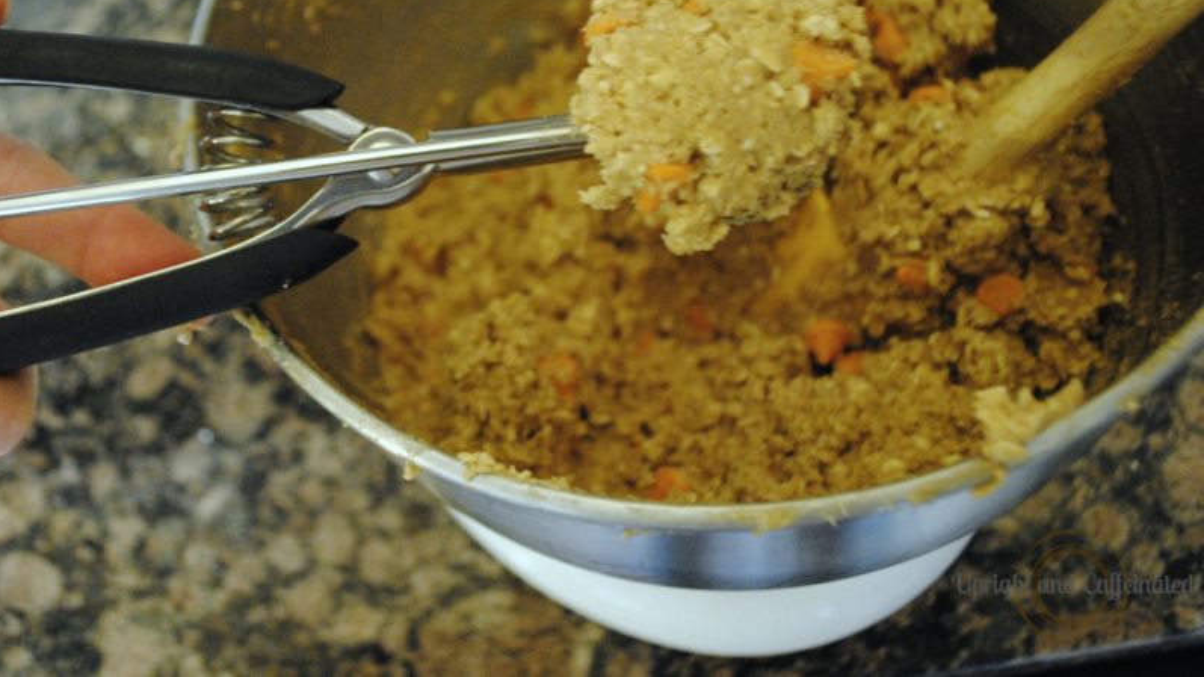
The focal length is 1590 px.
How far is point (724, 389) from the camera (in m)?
0.344
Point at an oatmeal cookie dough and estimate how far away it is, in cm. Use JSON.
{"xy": [756, 312], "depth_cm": 35.6}
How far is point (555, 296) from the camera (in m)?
0.368
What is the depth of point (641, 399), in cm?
35.1
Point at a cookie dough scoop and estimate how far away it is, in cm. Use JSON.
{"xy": [715, 94], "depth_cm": 28.4}
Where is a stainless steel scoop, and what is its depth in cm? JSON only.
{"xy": [58, 65], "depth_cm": 28.0}
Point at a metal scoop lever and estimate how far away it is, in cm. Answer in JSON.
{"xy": [224, 177], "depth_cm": 27.4}
